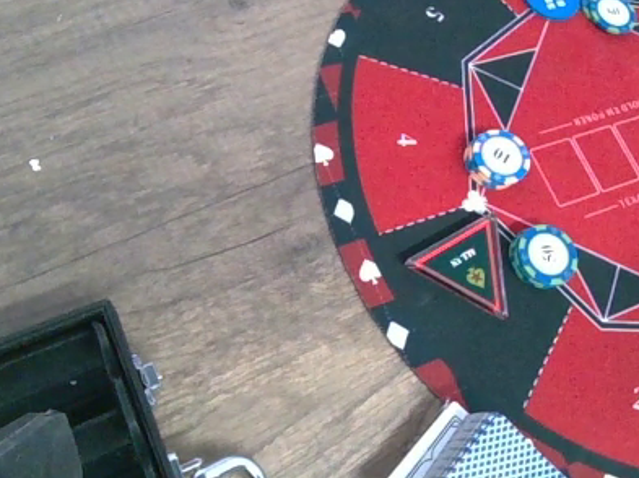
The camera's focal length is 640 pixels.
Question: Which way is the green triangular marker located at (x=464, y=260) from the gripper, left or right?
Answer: Right.

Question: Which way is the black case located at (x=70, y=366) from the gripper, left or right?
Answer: Left.

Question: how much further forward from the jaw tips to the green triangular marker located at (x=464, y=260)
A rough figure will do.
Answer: About 28 centimetres.

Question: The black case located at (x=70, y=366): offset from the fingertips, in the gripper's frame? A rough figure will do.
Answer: Left by 15 centimetres, down by 13 centimetres, forward by 19 centimetres.

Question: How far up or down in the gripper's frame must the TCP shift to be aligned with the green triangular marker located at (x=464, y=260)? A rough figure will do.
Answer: Down by 12 centimetres.

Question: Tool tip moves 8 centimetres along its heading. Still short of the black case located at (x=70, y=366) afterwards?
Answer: Yes.

